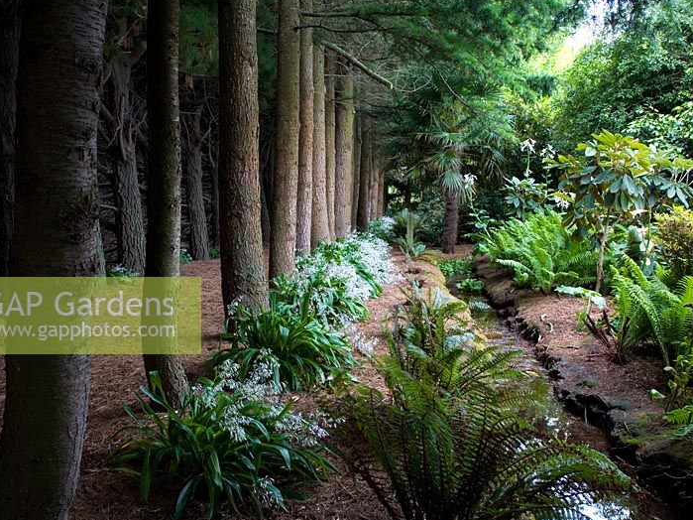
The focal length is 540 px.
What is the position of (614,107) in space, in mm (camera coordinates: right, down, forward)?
(6473, -3679, 12766)

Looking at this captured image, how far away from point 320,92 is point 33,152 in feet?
24.3

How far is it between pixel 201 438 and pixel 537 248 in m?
6.93

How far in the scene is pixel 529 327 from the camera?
715 centimetres

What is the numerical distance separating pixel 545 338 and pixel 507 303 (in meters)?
2.34

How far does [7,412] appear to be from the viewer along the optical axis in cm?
214

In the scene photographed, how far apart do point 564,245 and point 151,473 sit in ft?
26.0

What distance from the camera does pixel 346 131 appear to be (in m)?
11.7

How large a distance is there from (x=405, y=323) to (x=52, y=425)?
4087mm

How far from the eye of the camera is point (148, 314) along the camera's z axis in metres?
3.49

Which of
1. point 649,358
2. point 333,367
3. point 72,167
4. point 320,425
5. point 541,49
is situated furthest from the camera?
point 541,49

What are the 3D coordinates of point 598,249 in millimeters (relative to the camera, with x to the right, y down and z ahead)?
(3964, -164, 8317)

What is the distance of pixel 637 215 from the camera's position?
298 inches

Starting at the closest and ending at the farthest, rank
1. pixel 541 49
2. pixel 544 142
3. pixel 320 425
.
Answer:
1. pixel 320 425
2. pixel 541 49
3. pixel 544 142

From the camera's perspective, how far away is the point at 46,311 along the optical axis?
2.14 meters

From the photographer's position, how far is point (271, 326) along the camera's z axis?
432cm

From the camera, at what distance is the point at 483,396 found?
245cm

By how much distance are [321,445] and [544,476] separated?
108 centimetres

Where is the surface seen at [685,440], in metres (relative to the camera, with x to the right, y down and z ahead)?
(2.35, 1.25, 3.65)

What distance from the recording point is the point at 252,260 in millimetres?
4735

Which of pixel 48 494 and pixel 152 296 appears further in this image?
pixel 152 296

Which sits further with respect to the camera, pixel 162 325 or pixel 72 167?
pixel 162 325

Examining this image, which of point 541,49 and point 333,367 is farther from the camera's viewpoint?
point 541,49
